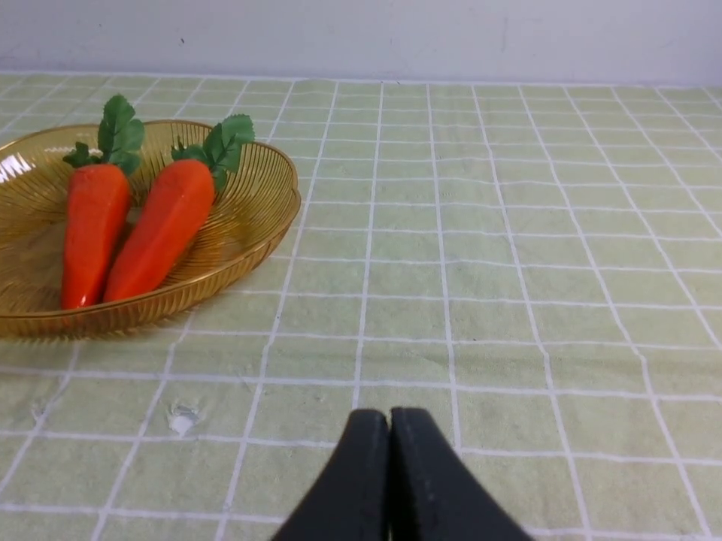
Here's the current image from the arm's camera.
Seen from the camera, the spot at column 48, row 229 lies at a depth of 46.8 centimetres.
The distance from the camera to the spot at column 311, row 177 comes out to 54.8 centimetres.
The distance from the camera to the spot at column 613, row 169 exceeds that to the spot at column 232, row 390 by 22.8 centimetres.
